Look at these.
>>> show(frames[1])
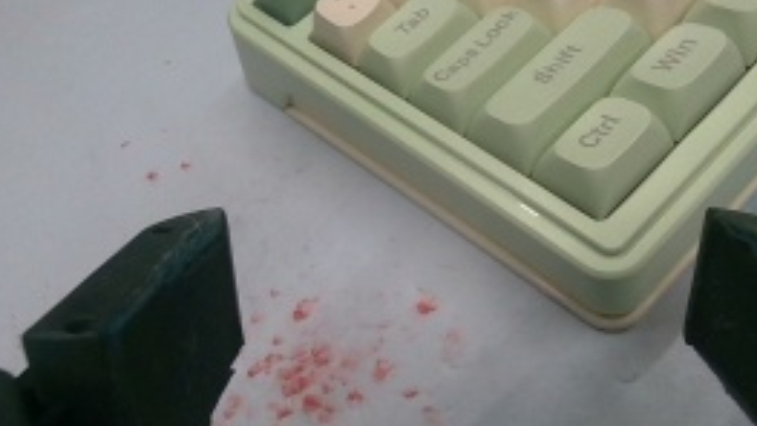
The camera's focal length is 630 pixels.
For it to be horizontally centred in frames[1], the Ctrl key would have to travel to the left.
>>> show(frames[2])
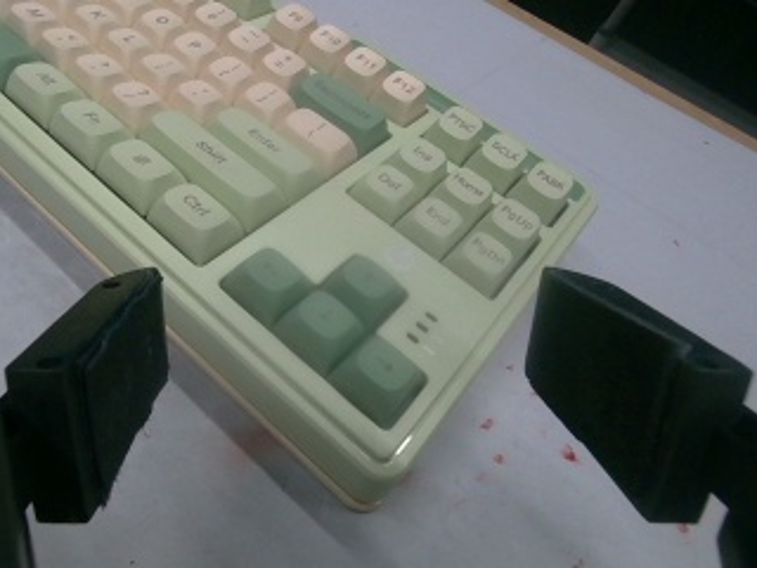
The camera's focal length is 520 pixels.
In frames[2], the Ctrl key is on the left.
